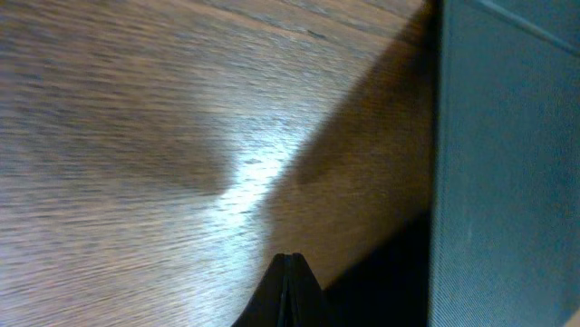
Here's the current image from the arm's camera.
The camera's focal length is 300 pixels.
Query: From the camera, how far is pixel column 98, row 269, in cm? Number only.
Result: 9
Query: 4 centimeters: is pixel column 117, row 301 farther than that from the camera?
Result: Yes
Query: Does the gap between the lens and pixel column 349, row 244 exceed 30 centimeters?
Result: No
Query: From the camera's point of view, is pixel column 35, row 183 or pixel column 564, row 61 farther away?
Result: pixel column 564, row 61
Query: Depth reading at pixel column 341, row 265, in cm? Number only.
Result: 17
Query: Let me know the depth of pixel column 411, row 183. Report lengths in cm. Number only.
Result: 16
